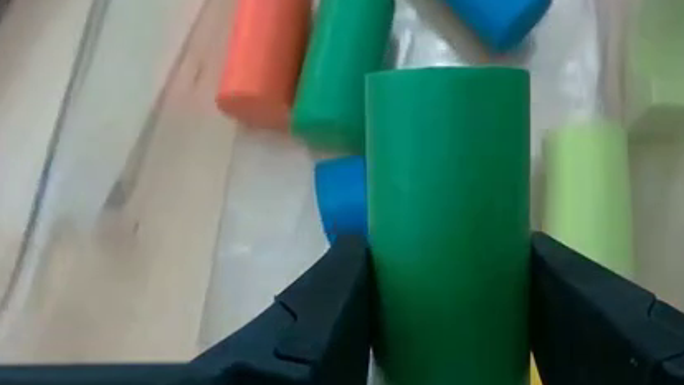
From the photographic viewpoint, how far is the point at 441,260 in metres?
0.083

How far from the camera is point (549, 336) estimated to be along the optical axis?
8.6 cm

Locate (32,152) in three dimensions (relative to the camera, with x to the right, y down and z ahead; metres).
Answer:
(-0.130, -0.017, 0.238)

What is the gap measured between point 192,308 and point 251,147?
66 millimetres

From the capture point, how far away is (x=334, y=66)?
0.192 meters

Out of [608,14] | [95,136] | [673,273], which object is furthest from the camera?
[95,136]

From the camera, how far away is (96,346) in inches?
8.29

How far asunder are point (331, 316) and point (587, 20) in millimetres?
200

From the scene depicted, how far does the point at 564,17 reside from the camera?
0.218 m

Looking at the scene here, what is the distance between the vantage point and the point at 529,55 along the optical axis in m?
0.215

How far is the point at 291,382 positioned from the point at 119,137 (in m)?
0.206

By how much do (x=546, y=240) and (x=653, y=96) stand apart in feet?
0.369

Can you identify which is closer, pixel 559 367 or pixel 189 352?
pixel 559 367

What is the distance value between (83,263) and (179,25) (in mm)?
109

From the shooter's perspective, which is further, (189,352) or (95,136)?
(95,136)

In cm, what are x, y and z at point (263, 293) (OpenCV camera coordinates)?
(-2.9, 3.8, 20.6)

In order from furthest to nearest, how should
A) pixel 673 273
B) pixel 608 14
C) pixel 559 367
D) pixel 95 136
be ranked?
pixel 95 136 → pixel 608 14 → pixel 673 273 → pixel 559 367

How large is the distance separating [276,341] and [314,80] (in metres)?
0.139

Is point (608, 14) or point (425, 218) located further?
point (608, 14)

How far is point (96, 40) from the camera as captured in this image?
0.820 feet

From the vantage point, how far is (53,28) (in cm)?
25.5

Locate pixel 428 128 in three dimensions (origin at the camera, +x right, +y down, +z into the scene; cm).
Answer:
(1.3, -1.0, 8.1)

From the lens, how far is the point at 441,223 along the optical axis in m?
0.082
